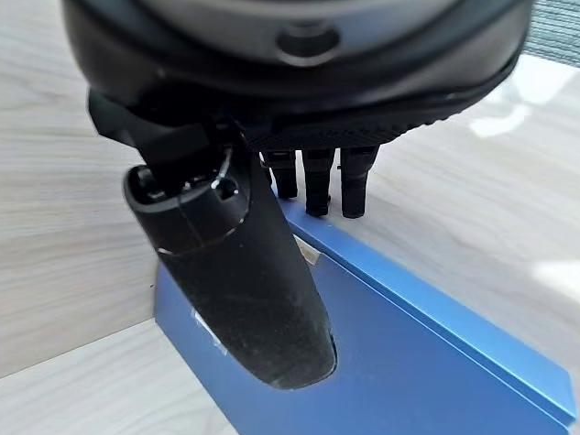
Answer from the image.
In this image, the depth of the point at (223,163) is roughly 2 inches.
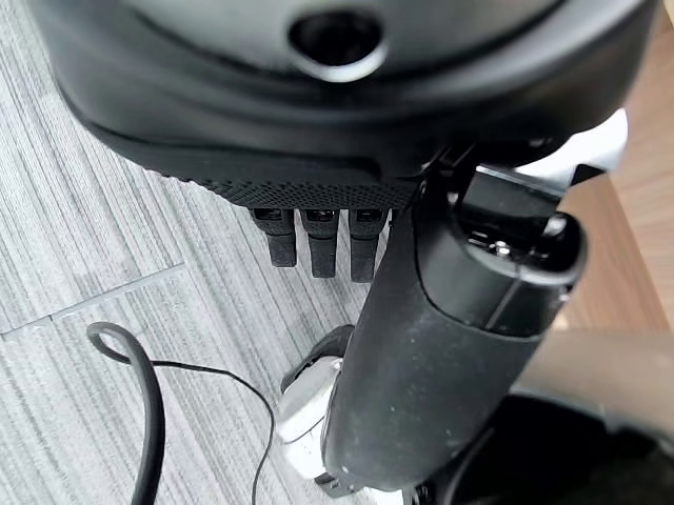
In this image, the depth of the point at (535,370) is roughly 7 inches.
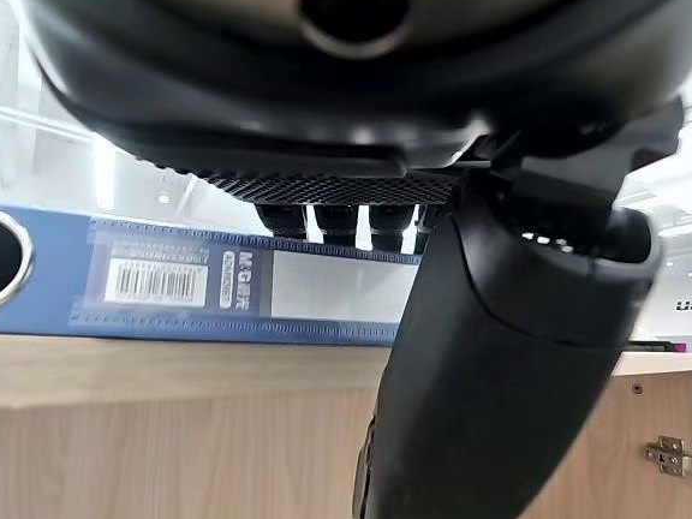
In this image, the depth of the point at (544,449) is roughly 3 inches.
